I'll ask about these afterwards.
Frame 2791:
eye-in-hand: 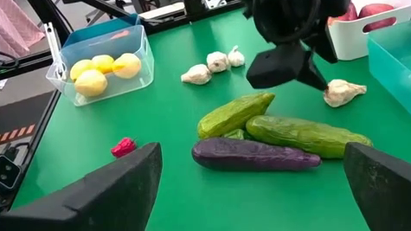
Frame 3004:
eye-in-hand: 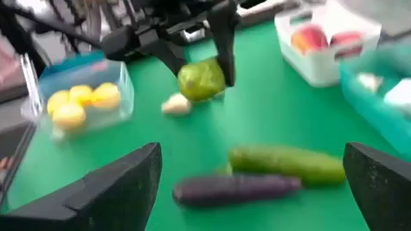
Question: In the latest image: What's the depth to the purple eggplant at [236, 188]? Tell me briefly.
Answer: Estimated at 37.0 cm.

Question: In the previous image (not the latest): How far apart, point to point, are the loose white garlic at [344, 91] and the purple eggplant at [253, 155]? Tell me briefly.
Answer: approx 17.9 cm

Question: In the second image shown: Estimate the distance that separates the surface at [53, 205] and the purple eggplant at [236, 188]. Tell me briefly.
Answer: I get 32.4 cm.

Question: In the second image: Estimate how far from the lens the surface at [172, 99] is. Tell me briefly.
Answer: The depth is 58.6 cm.

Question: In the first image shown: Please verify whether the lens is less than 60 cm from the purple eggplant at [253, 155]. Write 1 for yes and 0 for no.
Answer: 1

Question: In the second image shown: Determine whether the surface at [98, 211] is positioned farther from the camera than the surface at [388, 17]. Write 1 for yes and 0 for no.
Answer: 0

